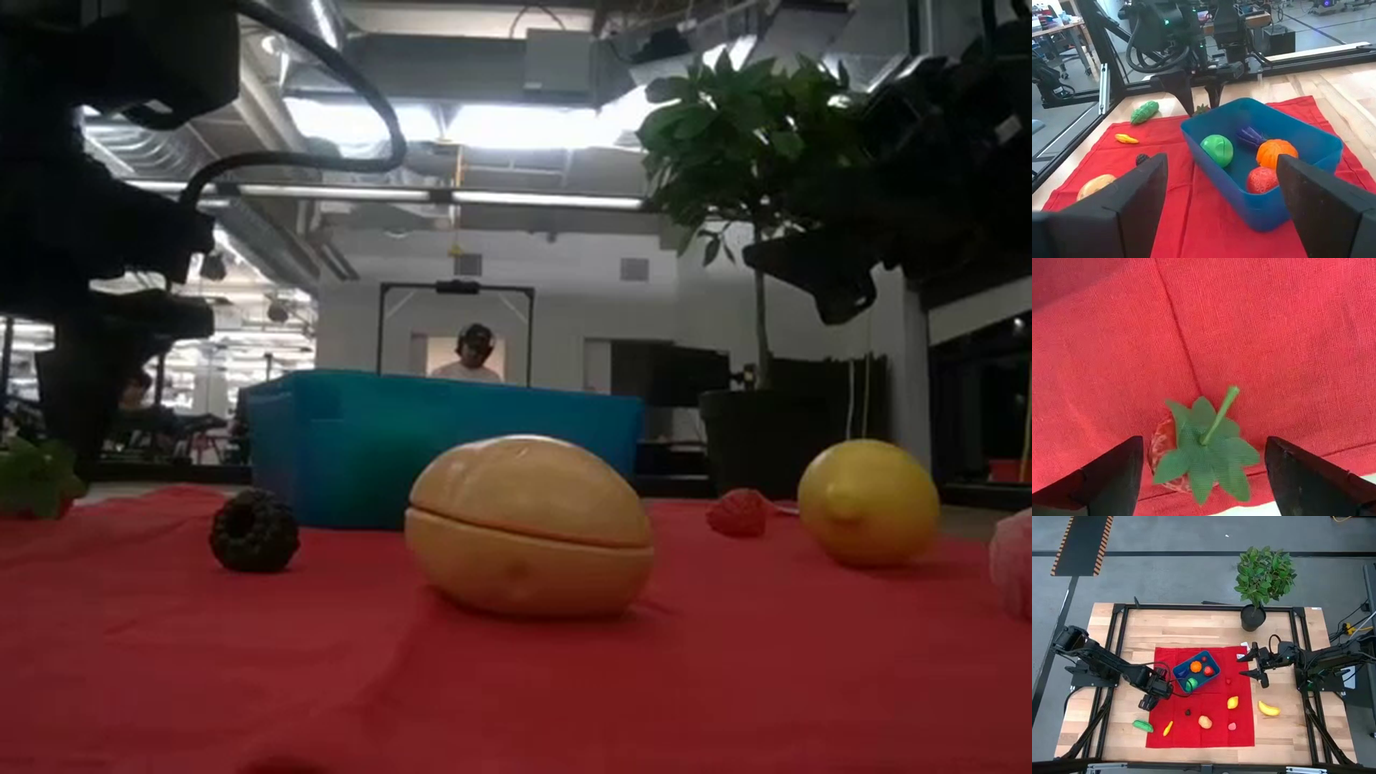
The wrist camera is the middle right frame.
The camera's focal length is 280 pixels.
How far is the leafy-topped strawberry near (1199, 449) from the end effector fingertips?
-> 16 millimetres.
